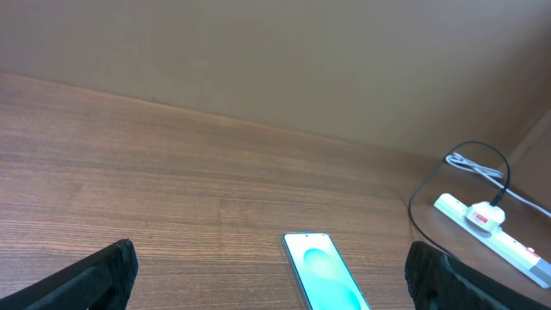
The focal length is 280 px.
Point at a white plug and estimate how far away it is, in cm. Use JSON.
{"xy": [485, 214], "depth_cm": 49.5}
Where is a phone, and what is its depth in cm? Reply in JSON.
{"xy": [331, 292], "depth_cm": 30.3}
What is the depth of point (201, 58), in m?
0.554
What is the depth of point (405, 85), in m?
0.687
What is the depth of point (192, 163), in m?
0.437
